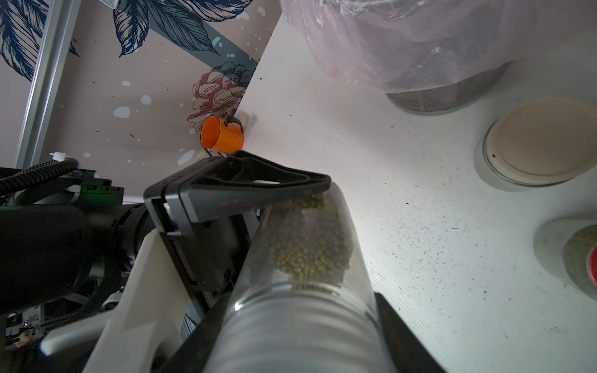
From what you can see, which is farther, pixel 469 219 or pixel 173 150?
pixel 173 150

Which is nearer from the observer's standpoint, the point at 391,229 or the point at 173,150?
the point at 391,229

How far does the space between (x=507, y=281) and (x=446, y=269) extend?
70 mm

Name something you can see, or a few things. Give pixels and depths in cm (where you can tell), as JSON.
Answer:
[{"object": "clear lidless jar", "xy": [323, 323]}, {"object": "orange mug", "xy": [223, 135], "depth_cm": 54.7}, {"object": "beige lid", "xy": [539, 141], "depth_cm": 20.3}]

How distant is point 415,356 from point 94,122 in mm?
708

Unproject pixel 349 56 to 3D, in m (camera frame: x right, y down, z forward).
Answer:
(0.047, -0.112, 0.197)

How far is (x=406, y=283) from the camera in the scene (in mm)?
356

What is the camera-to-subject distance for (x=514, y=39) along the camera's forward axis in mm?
156

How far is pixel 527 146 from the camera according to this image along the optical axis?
208 millimetres

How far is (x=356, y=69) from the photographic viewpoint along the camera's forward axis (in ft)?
0.686

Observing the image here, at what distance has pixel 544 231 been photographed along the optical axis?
0.894 ft

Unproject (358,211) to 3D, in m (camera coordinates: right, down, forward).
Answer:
(0.117, 0.050, 0.411)

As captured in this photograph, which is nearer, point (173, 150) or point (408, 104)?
point (408, 104)

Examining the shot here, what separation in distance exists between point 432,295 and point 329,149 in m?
0.305

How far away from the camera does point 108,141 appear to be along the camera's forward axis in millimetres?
537

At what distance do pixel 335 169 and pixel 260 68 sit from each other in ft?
1.219

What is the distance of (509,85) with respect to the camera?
0.997 feet

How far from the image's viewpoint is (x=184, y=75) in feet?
1.852
